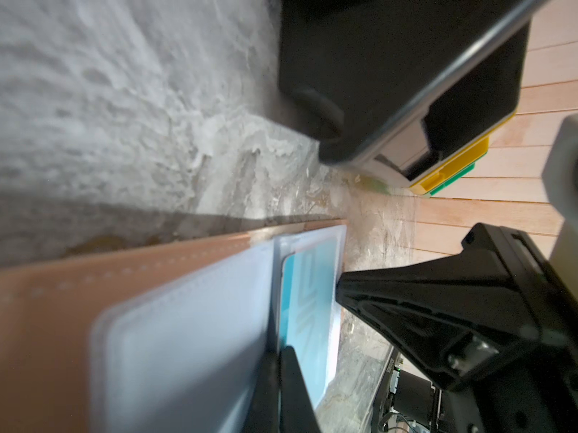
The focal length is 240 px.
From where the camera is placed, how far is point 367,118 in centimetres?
6.3

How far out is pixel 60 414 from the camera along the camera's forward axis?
0.130 feet

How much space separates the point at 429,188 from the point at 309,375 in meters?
0.21

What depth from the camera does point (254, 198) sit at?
0.09 meters

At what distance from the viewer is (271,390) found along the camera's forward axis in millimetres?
70

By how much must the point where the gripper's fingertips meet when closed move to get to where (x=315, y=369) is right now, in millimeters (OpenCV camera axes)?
(19, 23, 36)

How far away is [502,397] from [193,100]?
0.17 m

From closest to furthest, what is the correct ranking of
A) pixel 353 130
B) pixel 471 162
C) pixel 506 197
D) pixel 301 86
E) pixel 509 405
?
pixel 353 130
pixel 301 86
pixel 509 405
pixel 471 162
pixel 506 197

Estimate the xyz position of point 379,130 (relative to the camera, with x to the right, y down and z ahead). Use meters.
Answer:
(0.023, -0.020, 0.063)

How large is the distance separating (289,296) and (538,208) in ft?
2.43

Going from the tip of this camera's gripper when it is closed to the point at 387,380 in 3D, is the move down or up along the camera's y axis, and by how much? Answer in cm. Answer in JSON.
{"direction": "down", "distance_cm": 20.0}

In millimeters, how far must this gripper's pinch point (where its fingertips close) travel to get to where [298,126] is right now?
90

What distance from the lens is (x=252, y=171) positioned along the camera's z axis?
0.272 feet

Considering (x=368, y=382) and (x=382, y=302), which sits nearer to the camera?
(x=382, y=302)

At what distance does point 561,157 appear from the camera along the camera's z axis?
0.303ft

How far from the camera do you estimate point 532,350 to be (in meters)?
0.10

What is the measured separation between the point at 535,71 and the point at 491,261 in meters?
0.70

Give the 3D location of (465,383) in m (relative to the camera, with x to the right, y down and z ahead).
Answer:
(0.092, 0.081, 0.129)

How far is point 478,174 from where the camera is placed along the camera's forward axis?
631 millimetres

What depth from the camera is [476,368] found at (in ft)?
0.40

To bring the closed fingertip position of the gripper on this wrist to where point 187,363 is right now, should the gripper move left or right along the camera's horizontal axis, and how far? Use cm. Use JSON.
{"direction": "left", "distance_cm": 2.1}

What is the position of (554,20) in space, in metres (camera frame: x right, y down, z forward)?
(0.559, -0.387, 0.554)

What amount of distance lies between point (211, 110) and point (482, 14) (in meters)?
0.06

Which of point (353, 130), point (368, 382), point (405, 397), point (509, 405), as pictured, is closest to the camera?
point (353, 130)

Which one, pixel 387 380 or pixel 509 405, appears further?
pixel 387 380

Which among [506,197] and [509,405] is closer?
[509,405]
